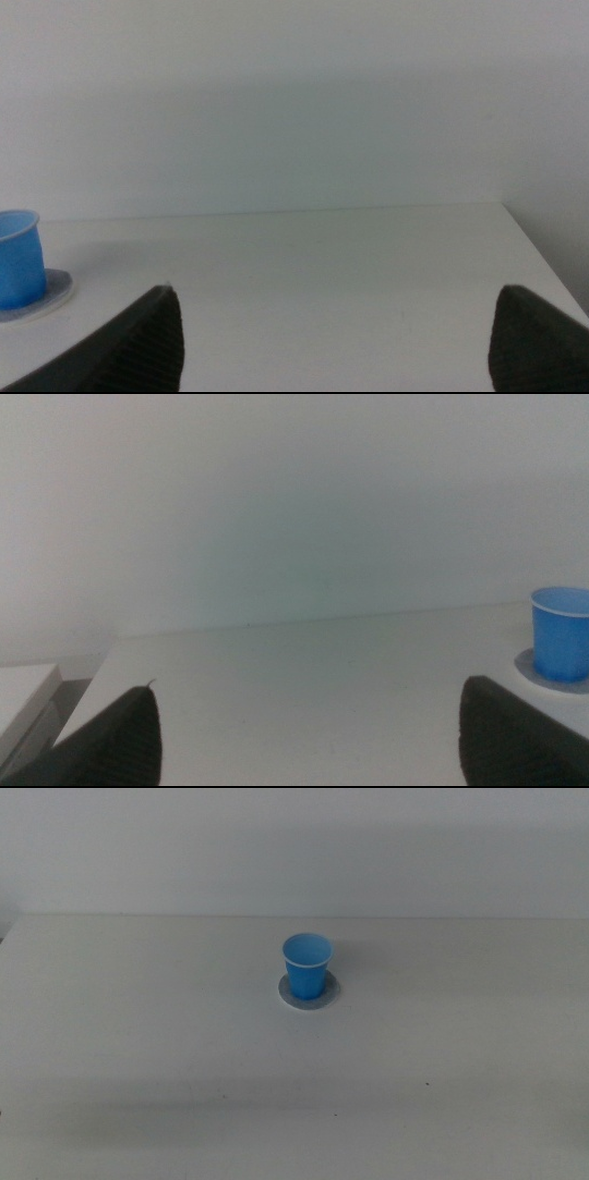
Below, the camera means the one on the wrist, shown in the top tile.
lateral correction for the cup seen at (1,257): Left
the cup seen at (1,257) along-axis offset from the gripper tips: 307 millimetres
